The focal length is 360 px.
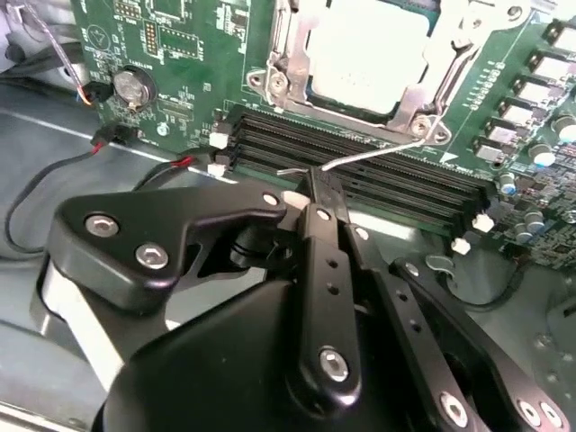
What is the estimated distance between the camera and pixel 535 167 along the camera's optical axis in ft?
0.557

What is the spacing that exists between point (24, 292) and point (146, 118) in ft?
0.364

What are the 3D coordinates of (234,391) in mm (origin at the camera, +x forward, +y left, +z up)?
(59, 9, -30)

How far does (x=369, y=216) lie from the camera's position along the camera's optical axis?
0.220 meters

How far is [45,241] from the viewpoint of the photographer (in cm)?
17.1

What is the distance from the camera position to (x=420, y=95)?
153 mm

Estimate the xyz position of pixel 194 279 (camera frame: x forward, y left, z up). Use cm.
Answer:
(10.1, 2.6, -1.9)

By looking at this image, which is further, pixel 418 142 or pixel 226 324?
pixel 418 142

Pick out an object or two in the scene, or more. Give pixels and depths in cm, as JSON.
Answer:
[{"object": "cover", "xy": [298, 62], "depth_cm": 15.6}, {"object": "cpu", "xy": [369, 46], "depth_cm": 14.3}, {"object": "green board", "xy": [181, 54], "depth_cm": 17.5}]

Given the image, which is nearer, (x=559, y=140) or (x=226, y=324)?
(x=226, y=324)

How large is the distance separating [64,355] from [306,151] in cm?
14.3

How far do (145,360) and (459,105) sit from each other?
0.160 m

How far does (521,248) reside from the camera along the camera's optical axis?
0.672ft

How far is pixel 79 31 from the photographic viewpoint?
18.0cm

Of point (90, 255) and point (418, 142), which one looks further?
point (418, 142)

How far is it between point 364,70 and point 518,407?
0.128 m

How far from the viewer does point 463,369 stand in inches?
3.62

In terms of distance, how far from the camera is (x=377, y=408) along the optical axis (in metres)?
0.068
